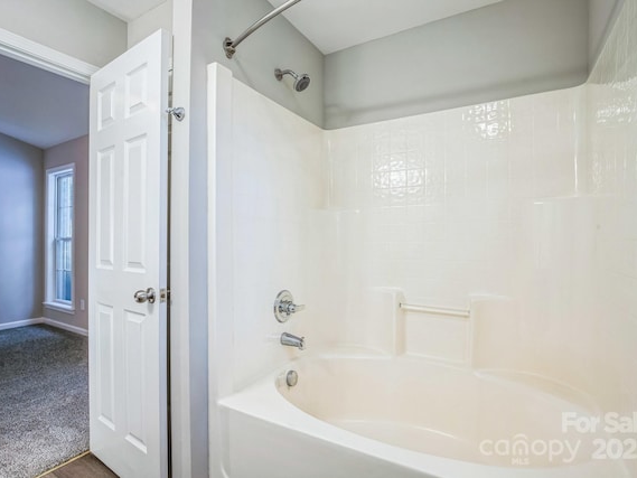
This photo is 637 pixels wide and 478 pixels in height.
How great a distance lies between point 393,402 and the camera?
1.83 metres

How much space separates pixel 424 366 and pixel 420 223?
820 millimetres

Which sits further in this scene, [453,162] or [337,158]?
[337,158]

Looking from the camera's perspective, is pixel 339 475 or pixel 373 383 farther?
pixel 373 383

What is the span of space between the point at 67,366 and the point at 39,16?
2.84 m

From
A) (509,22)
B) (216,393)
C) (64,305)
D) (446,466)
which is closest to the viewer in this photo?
(446,466)

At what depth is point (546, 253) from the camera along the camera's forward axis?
1.58 metres

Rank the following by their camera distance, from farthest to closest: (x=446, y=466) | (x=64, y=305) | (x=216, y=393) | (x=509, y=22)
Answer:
(x=64, y=305)
(x=509, y=22)
(x=216, y=393)
(x=446, y=466)

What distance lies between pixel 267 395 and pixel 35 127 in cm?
452

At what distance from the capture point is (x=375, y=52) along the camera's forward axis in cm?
206

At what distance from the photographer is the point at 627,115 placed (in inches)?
40.3

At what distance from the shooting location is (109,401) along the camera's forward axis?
1.61 meters

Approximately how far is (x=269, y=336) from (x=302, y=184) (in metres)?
0.93

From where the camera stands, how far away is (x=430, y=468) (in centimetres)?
95

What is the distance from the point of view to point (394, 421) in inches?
71.3

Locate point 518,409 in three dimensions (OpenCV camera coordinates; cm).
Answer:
(94, 80, 150)

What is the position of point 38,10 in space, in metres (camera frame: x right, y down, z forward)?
(-1.24, -1.01, 1.42)

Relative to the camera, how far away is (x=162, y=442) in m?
1.35

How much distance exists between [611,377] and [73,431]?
273 cm

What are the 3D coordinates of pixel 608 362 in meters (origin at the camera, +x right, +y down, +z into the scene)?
(1.13, 0.48, 1.25)

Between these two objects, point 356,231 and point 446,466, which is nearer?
point 446,466

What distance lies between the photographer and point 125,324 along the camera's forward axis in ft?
4.97

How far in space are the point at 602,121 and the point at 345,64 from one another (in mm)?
1478
